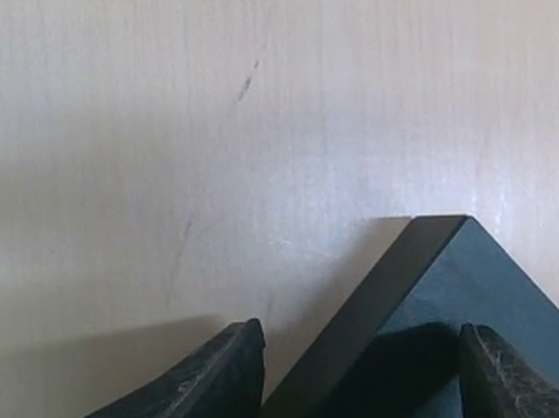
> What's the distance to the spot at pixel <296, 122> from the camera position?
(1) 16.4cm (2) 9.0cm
1
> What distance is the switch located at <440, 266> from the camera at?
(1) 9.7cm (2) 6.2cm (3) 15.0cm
3
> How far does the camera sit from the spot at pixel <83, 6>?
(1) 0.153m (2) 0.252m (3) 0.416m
1
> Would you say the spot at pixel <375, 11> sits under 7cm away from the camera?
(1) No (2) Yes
1
